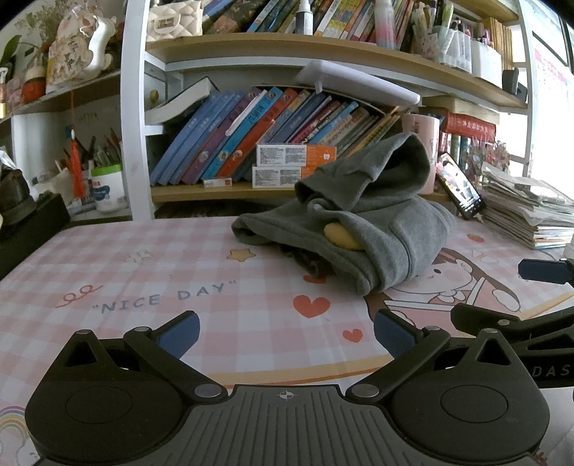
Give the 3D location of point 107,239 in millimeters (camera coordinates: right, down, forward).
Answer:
(-290, -12, 363)

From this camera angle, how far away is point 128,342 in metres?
0.08

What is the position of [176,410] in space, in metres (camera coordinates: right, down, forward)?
(-0.025, 0.037, 0.049)

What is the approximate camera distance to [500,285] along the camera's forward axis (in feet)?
0.85

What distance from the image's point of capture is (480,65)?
0.37 meters

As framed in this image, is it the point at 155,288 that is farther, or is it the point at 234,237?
the point at 234,237

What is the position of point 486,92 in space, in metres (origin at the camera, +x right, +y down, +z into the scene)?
(0.486, -0.378, 0.434)

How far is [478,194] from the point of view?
1.626 ft

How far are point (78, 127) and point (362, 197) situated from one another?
837mm

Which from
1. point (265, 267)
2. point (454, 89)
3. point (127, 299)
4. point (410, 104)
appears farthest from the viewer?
point (454, 89)

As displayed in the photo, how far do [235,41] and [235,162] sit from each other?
241 mm

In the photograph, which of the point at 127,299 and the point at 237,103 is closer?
the point at 127,299

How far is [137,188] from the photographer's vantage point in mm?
418

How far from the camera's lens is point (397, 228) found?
24.7 centimetres

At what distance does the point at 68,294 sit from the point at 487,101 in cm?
95.9

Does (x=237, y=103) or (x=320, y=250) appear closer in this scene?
(x=320, y=250)

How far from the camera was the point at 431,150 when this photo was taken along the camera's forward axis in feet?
1.50

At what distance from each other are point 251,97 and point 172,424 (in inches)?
21.02

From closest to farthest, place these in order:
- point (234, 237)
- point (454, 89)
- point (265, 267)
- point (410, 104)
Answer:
point (265, 267) → point (234, 237) → point (410, 104) → point (454, 89)

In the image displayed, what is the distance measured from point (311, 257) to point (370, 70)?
47.5 cm

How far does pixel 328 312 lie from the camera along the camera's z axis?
9.11 inches

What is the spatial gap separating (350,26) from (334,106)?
7.70 inches

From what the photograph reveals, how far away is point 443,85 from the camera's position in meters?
0.50
